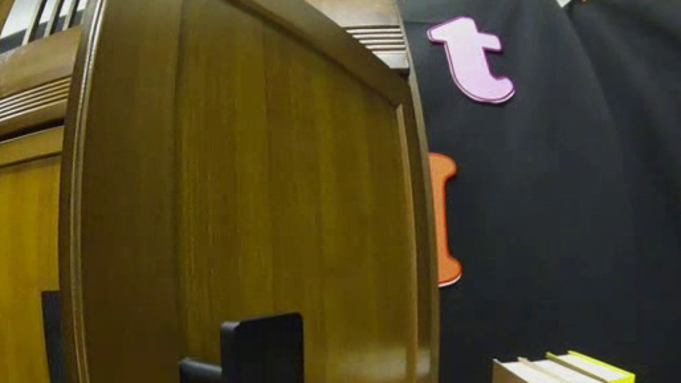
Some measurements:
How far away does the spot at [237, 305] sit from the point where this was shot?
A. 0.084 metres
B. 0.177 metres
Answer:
B
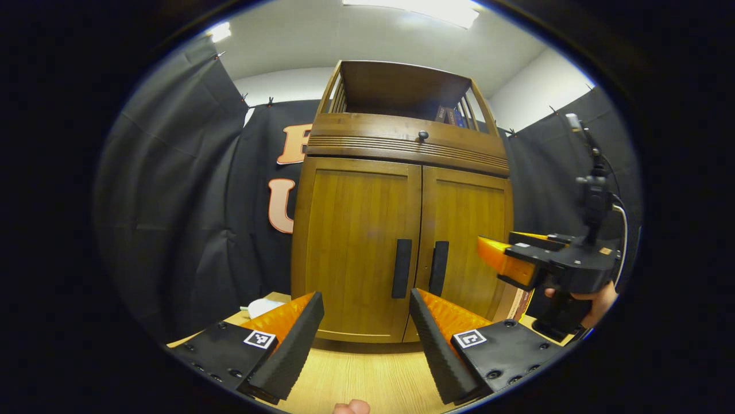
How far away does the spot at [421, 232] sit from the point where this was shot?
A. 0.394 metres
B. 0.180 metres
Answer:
A
